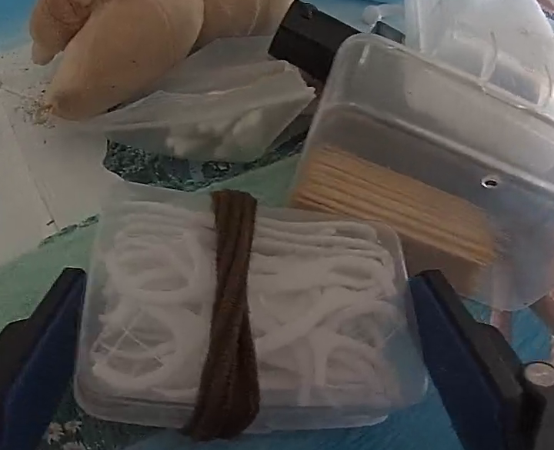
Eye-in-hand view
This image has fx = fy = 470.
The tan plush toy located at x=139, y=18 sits 13 centimeters from the camera.
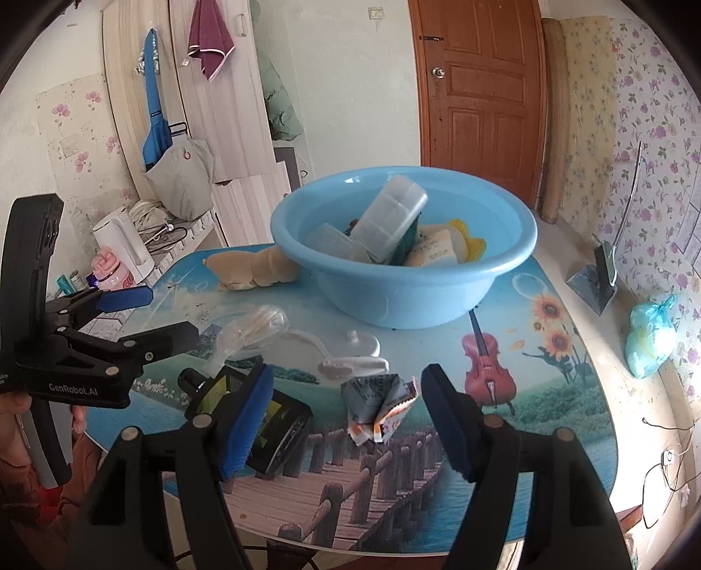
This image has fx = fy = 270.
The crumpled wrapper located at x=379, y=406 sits 16 centimeters from the camera.
